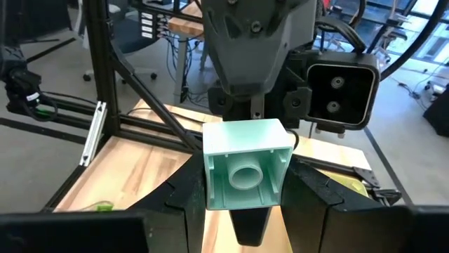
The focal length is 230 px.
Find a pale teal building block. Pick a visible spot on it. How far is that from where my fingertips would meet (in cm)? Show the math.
Where the fingertips would meet: pixel (245, 164), depth ≈ 10.9 cm
Pale teal building block: pixel (247, 145), depth ≈ 8.1 cm
Forward = object depth - fingertip depth = 8.1 - 10.9 = -2.8 cm
Right of the fingertips ≈ -0.2 cm
Down from the fingertips ≈ -1.1 cm
Total distance = √(forward² + right² + down²) = √((-2.8)² + (-0.2)² + (-1.1)²) = 3.0 cm
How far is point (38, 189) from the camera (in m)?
1.29
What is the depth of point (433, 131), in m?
2.75
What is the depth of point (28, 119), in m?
1.68
